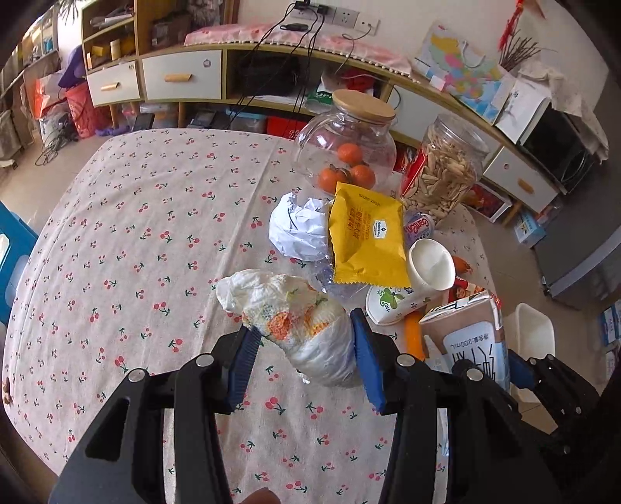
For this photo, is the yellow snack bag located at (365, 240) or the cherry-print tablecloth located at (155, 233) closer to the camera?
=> Closer: the yellow snack bag
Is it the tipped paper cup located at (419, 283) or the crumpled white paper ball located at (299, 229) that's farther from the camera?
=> That would be the crumpled white paper ball.
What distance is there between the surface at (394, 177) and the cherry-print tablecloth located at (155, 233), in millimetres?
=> Estimated: 375mm.
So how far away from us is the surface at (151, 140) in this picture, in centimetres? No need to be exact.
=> About 33cm from the camera.
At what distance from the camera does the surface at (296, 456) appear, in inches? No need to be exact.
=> Looks like 6in.
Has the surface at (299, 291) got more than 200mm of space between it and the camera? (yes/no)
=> no
